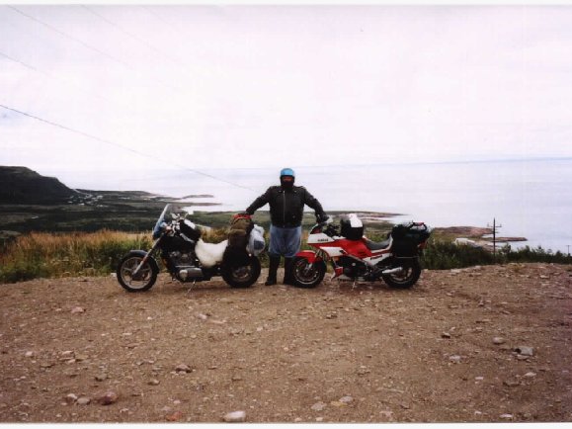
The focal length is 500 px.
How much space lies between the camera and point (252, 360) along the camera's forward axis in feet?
15.1

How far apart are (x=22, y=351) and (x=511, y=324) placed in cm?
512

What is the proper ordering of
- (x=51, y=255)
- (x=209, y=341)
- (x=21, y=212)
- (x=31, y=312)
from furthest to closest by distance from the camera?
(x=21, y=212) → (x=51, y=255) → (x=31, y=312) → (x=209, y=341)

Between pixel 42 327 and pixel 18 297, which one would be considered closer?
pixel 42 327

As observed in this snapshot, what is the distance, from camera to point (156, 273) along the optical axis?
723 centimetres

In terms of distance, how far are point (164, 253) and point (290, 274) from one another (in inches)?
73.7

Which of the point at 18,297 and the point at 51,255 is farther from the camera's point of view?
the point at 51,255

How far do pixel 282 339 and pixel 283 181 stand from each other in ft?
9.70

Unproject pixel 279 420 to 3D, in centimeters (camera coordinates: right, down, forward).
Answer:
(-5, 150, 367)

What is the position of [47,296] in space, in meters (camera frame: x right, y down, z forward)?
(-3.31, 1.13, 7.02)

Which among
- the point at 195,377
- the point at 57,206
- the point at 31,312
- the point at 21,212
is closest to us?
the point at 195,377

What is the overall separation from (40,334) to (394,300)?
14.1ft

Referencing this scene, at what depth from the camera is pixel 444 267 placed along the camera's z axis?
9.68 meters

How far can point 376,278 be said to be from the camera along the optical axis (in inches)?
288

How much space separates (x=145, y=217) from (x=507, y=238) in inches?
534

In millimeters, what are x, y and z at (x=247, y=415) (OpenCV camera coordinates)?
(-281, 1468, 3677)

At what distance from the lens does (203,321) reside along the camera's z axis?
5766 millimetres

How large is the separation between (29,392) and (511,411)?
3.70 m

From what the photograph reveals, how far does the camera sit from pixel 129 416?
3670 millimetres

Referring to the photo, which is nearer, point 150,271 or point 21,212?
point 150,271

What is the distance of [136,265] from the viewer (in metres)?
7.15

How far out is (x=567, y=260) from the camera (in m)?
9.82

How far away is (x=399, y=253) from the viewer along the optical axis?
7332 mm
